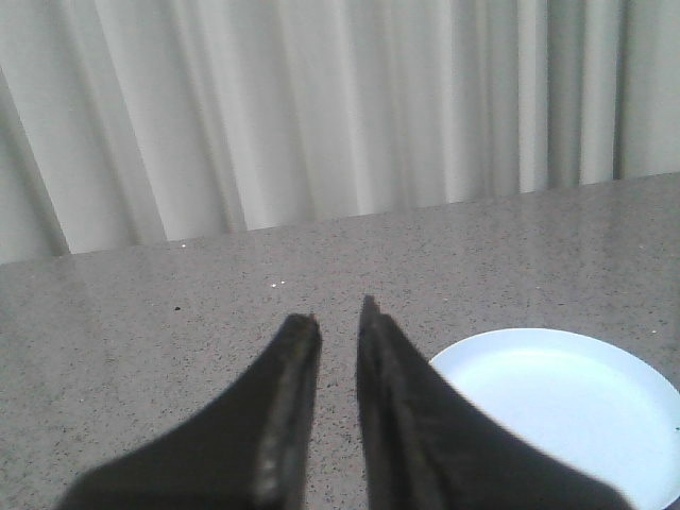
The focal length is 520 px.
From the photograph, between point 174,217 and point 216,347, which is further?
point 174,217

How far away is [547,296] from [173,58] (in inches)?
22.02

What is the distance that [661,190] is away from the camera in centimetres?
69.2

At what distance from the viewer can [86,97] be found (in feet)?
2.43

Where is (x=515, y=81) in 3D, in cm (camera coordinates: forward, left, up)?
(70.8, -23.6, 20.3)

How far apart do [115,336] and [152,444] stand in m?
0.57

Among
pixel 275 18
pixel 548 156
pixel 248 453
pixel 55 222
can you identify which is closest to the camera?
pixel 248 453

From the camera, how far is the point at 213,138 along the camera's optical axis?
75.7cm

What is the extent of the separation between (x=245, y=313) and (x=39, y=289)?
342 millimetres

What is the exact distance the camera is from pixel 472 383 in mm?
425

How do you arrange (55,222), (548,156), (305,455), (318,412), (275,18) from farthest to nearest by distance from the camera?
1. (55,222)
2. (548,156)
3. (275,18)
4. (318,412)
5. (305,455)

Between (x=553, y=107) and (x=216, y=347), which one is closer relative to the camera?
(x=216, y=347)

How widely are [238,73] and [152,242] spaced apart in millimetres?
302

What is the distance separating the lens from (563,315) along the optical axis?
48.8cm

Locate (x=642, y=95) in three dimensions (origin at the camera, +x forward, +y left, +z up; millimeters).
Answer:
(727, -417, 189)

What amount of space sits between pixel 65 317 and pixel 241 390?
64.6 cm

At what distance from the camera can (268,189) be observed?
76.9 centimetres

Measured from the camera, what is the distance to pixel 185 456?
6.4 centimetres

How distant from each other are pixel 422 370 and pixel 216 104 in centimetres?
69.2

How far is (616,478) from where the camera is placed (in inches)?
12.92

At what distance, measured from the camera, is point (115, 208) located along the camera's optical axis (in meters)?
0.81

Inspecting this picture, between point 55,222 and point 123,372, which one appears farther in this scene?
point 55,222

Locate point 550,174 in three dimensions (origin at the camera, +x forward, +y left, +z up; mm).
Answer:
(770, -309, 83)
